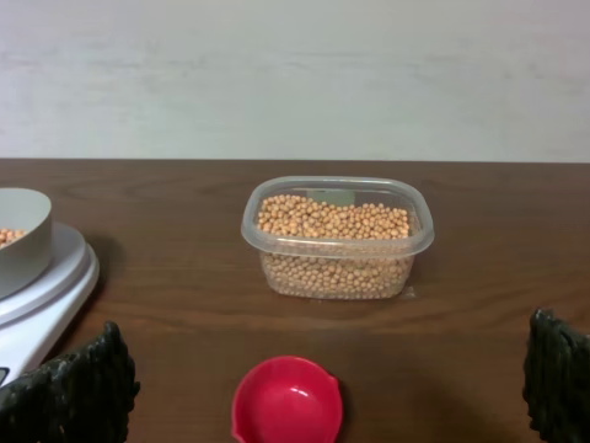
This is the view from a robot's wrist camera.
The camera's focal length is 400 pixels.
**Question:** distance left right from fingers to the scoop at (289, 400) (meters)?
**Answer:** 0.02 m to the left.

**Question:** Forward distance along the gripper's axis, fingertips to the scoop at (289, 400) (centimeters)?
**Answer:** ~11 cm.

